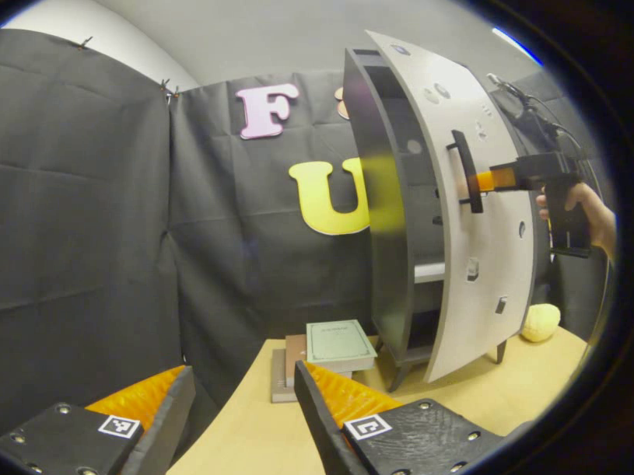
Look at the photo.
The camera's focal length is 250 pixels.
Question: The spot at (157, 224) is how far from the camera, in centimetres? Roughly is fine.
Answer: Looks like 83 centimetres.

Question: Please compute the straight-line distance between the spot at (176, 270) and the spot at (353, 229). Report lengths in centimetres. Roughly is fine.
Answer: My estimate is 74 centimetres.

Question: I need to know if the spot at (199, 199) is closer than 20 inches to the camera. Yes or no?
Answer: No.

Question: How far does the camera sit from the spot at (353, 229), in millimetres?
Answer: The camera is 959 millimetres from the spot at (353, 229).

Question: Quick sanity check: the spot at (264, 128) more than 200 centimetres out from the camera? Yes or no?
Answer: No.

